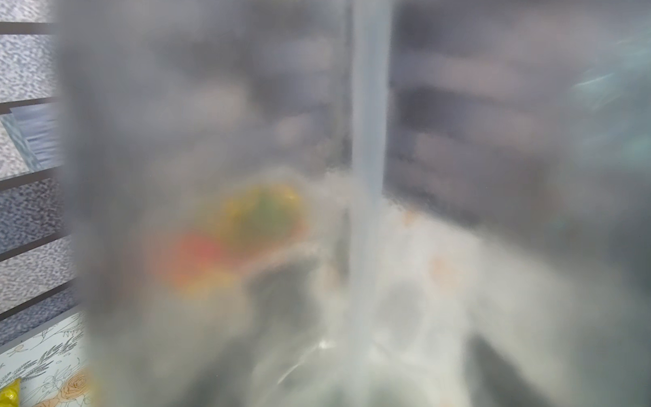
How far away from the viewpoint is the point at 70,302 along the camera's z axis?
52.7 cm

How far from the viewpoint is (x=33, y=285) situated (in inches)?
19.14

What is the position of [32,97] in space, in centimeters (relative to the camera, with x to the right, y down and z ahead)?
(-39.8, -13.7, 41.5)

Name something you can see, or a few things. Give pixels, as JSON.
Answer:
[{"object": "bottle", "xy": [213, 118]}]

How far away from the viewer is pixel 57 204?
1.547ft

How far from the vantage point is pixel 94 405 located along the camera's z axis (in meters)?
0.355

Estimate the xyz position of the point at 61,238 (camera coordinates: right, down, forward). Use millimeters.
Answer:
(-421, 51, 490)

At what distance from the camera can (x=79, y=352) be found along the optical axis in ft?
1.447

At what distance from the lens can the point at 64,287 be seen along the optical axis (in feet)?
1.692

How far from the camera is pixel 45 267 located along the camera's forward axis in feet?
1.602

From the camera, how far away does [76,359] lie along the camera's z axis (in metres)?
0.432
